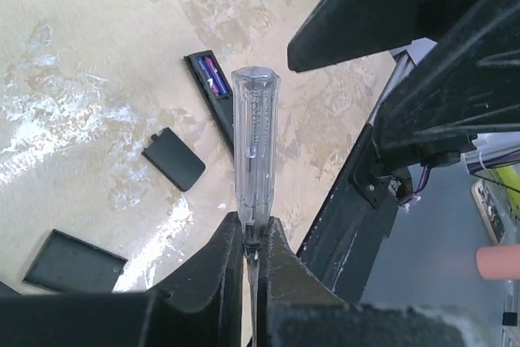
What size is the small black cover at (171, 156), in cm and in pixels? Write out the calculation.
Real span ≈ 5.9 cm
Opposite edges: (151, 136), (195, 180)
Span in the image = √((195 - 151)² + (180 - 136)²) = 62 px
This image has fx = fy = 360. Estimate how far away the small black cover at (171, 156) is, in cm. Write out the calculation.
Distance = focal length · real span / span in the image = 360 · 5.9 / 62 = 34.3 cm
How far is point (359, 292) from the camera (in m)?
0.469
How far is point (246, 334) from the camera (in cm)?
35.5
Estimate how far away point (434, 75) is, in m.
0.102
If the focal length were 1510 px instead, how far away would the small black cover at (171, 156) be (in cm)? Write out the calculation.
Distance = focal length · real span / span in the image = 1510 · 5.9 / 62 = 143.7 cm
